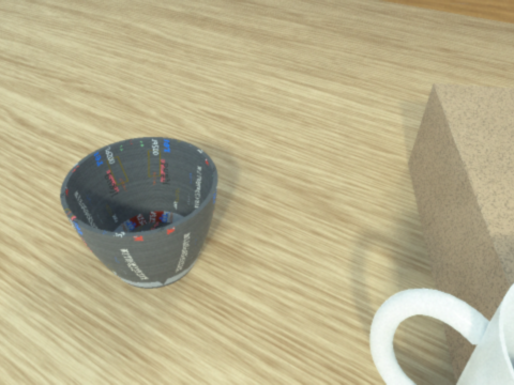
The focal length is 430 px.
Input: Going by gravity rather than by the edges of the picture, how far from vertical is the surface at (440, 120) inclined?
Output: roughly 1 deg
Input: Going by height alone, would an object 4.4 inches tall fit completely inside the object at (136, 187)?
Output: no
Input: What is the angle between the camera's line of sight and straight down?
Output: roughly 49 deg
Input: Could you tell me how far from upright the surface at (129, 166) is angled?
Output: roughly 10 deg
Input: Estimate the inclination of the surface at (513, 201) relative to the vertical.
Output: roughly 90 deg
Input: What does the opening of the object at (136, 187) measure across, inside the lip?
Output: roughly 3.4 inches
